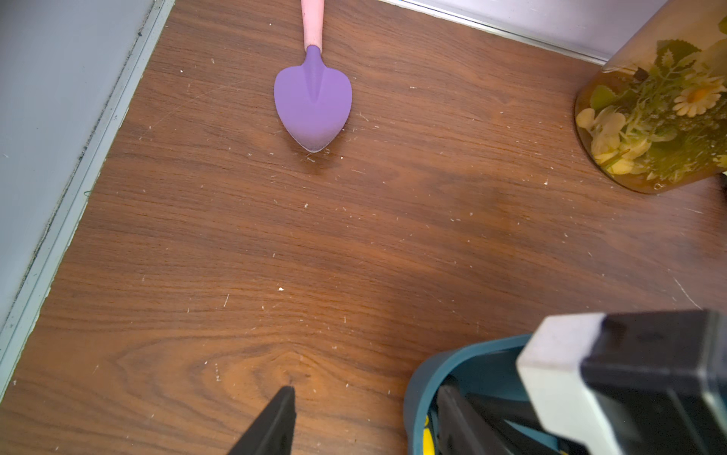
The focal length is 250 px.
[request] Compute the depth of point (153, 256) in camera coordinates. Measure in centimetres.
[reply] about 20.2 cm
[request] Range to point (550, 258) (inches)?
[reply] about 9.6 in
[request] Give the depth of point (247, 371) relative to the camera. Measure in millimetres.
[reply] about 189 mm
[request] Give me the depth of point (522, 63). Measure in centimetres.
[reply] about 30.1 cm
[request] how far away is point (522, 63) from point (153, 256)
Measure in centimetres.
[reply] about 42.1 cm
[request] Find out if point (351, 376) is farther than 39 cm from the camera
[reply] nope
